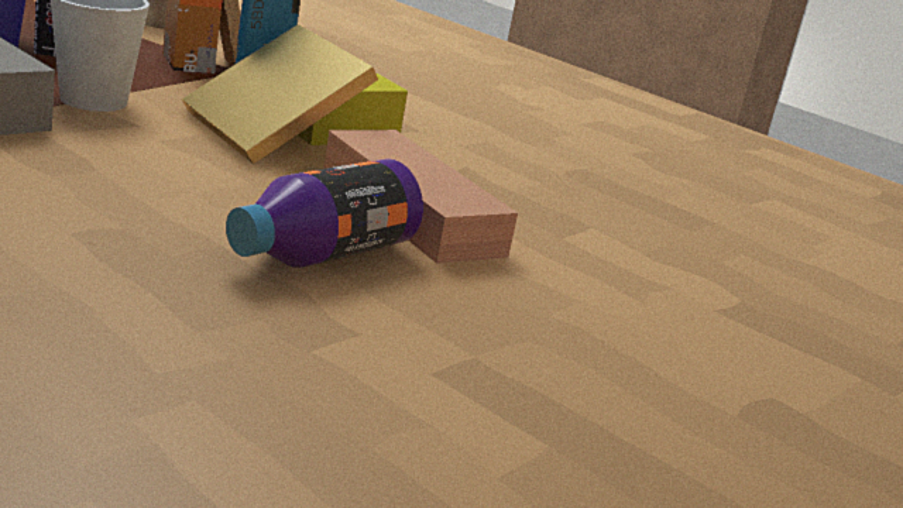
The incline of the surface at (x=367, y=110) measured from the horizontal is 90 degrees.
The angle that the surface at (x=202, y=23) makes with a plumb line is 0 degrees.
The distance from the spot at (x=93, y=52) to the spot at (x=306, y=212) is 13 inches.
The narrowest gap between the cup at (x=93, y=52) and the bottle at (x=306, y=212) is 10 inches.
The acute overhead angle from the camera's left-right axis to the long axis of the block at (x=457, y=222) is 58 degrees.
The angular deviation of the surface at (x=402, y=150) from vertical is 90 degrees.
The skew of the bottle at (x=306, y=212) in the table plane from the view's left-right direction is 48 degrees.
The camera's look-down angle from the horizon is 22 degrees.
